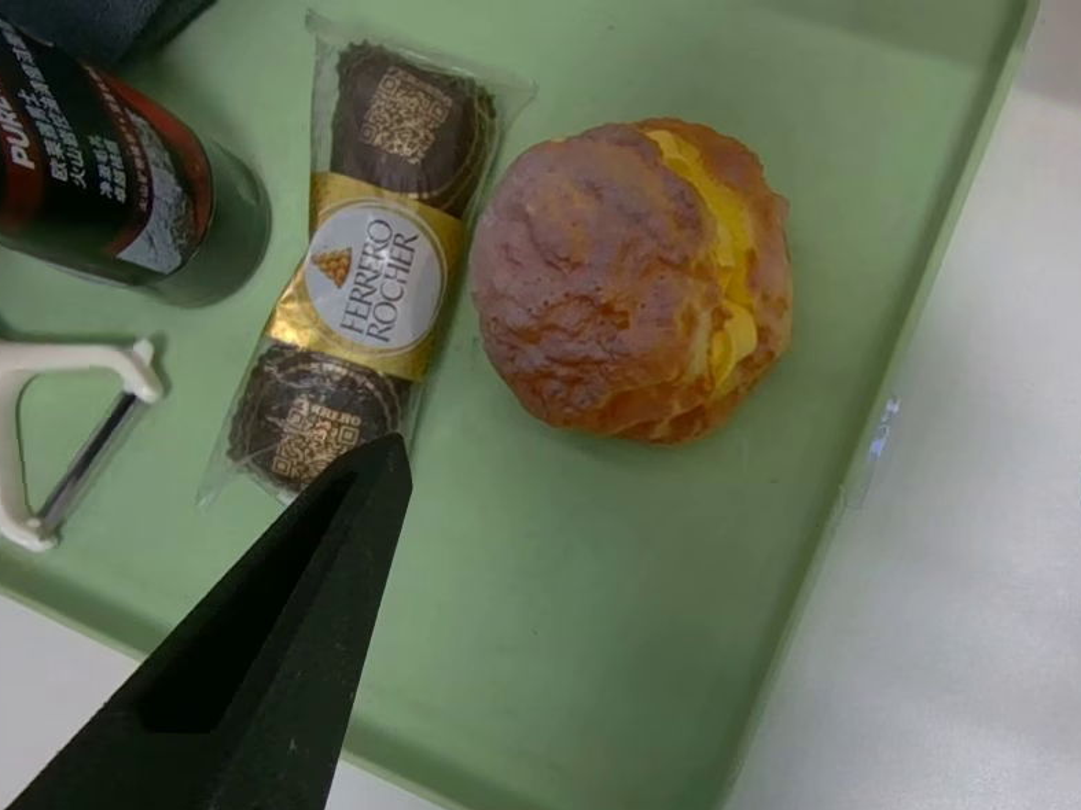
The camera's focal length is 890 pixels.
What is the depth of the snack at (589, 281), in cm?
20.0
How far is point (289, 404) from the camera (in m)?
0.217
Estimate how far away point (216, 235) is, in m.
0.237
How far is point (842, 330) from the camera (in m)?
0.231
